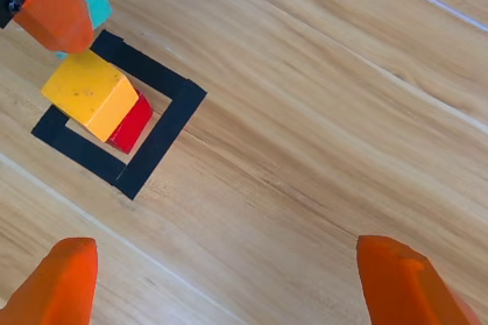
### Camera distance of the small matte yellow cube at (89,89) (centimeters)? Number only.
27.9

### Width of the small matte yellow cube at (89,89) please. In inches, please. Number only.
2.0

